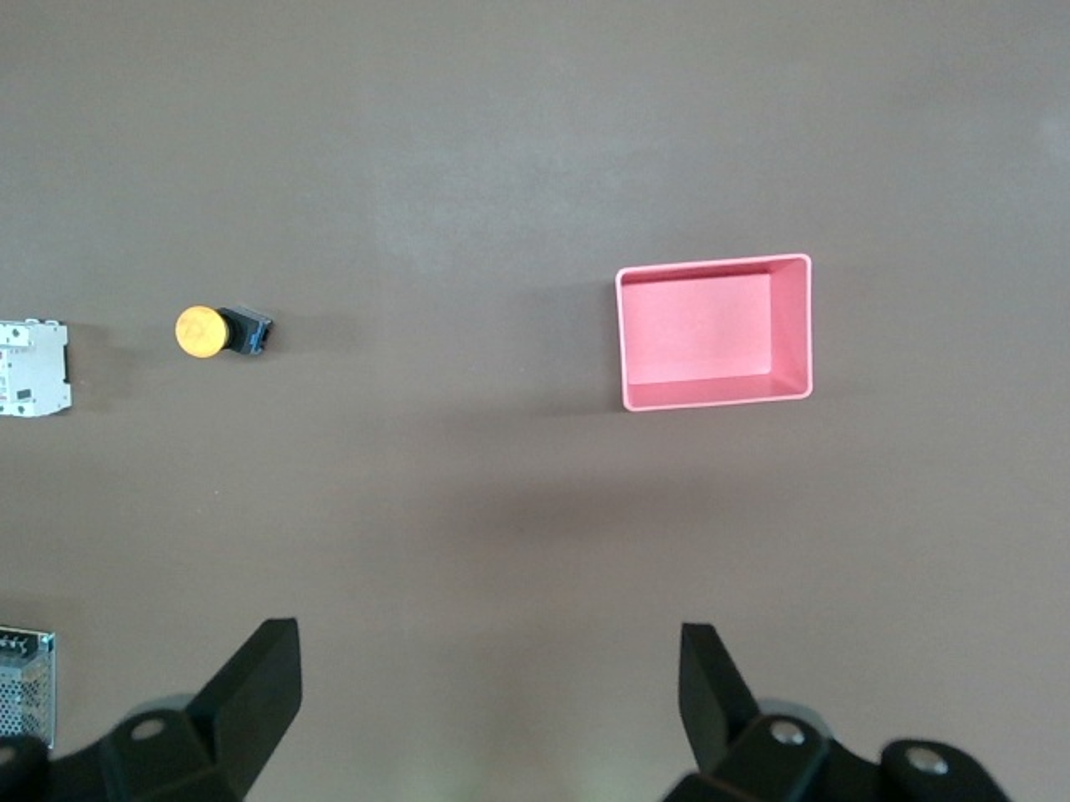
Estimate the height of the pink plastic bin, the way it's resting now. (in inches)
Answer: 2.2 in
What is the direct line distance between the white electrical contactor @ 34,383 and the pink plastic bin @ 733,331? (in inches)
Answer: 23.4 in
